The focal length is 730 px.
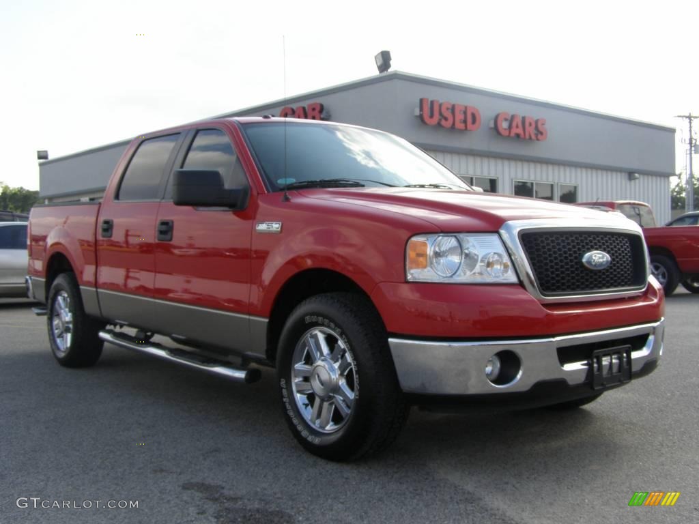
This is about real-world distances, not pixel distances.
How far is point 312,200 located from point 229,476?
149 centimetres

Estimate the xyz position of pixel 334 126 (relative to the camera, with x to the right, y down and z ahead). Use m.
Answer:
(-0.11, -0.96, 5.16)

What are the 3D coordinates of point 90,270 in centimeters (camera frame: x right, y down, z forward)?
(-213, 7, 596)

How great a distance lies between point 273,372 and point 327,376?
2659mm

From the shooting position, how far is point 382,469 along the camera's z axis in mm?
3572

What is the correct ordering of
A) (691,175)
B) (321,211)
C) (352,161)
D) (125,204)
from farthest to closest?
(691,175), (125,204), (352,161), (321,211)

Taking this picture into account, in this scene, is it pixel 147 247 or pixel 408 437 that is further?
pixel 147 247

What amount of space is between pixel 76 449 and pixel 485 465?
2211 mm

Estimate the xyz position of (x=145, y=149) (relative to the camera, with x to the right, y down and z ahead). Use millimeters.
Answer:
(-1643, -908, 5840)

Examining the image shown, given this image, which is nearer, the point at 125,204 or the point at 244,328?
the point at 244,328

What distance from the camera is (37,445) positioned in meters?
4.09

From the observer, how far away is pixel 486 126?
20.5 meters

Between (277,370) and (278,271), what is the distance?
21.1 inches

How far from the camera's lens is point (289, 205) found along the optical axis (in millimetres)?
4023

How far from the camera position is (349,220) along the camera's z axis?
3609 millimetres

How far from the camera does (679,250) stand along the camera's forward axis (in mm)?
12789

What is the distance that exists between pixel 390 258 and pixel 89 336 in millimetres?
3833

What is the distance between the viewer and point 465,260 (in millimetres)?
3305

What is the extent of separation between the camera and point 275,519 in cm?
300

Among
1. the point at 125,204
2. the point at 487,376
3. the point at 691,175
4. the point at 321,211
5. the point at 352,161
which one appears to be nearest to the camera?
the point at 487,376

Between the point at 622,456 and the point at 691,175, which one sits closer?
the point at 622,456

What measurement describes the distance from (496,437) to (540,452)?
35 centimetres

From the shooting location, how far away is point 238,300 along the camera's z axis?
427cm
